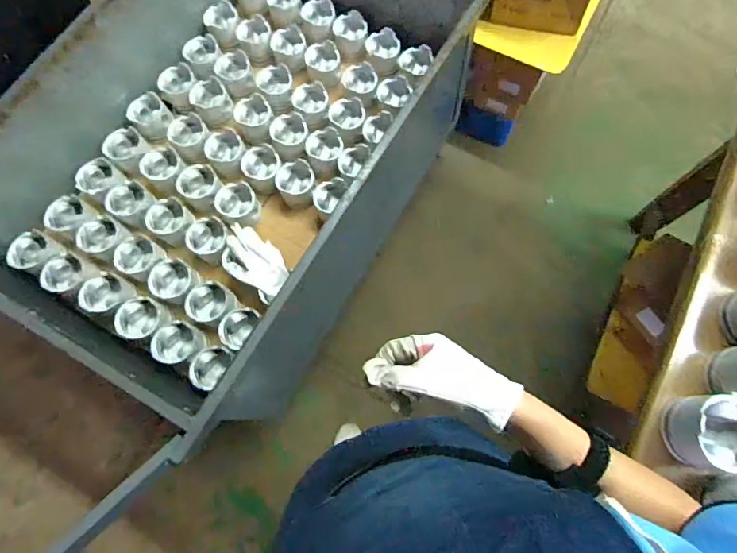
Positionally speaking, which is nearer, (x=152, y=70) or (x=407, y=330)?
(x=152, y=70)

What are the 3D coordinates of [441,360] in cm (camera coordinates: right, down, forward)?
(7.1, 8.0, 43.5)

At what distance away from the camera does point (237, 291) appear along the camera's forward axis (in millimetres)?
1118

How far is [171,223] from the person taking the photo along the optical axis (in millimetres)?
1115

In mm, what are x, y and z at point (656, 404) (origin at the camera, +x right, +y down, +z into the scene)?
(425, 189, 646)

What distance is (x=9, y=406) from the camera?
144.9 cm

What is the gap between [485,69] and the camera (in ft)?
4.595

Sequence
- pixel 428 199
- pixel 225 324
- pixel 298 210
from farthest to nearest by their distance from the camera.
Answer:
1. pixel 428 199
2. pixel 298 210
3. pixel 225 324

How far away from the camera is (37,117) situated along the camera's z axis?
3.470 ft

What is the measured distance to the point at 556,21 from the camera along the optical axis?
124.1 cm

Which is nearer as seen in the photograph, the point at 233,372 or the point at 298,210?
the point at 233,372

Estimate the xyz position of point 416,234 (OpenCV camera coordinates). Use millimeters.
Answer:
(198, -167, 1831)

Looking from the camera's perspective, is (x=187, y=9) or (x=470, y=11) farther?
(x=187, y=9)

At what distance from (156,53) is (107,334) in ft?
2.342

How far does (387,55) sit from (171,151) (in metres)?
0.610

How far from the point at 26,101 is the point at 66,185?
0.623ft

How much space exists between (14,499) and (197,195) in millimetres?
1055

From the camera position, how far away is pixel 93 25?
3.541 feet

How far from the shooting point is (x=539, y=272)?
167.3cm

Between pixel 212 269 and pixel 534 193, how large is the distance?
112.5 centimetres

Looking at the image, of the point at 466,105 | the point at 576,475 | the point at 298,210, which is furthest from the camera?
the point at 466,105

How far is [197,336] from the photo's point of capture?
103.1cm

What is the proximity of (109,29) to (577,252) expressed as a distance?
58.41 inches
